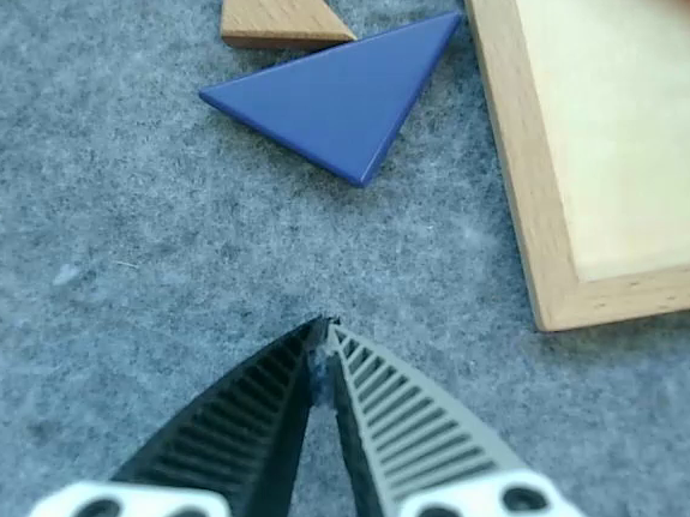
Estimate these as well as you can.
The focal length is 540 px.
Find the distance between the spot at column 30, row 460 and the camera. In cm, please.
approximately 14.0 cm

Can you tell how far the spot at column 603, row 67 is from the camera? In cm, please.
approximately 12.6 cm

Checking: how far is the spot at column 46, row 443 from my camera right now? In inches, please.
approximately 5.5 in

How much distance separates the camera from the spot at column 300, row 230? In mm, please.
approximately 136 mm

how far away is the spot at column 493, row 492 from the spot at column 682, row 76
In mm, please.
approximately 105 mm

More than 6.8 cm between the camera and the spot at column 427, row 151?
yes

